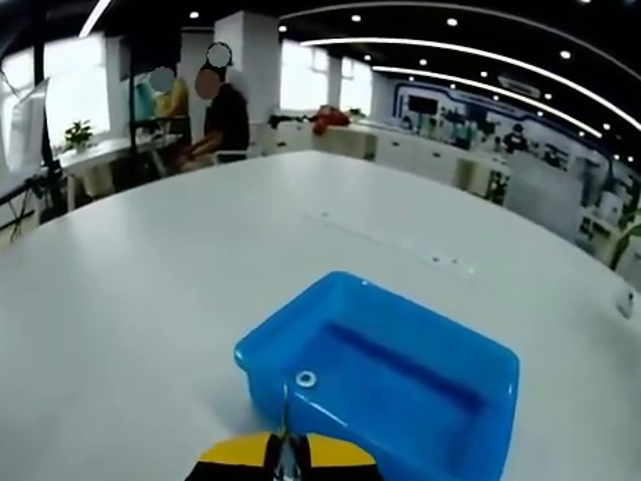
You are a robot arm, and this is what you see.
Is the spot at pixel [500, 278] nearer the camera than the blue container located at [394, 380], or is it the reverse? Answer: Comparing the spot at pixel [500, 278] with the blue container located at [394, 380], the nearer to the camera is the blue container located at [394, 380].
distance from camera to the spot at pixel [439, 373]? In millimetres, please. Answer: In camera coordinates, the spot at pixel [439, 373] has a depth of 200 mm.
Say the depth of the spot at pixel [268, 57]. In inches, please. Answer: The spot at pixel [268, 57] lies at roughly 139.1 in from the camera.
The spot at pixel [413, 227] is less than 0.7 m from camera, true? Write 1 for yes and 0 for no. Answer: 1
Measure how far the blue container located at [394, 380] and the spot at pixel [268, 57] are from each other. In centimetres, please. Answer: Between the blue container located at [394, 380] and the spot at pixel [268, 57], the distance is 438.0 cm.
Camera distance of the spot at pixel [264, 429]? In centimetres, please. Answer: From where the picture was taken, the spot at pixel [264, 429] is about 15.5 cm away.
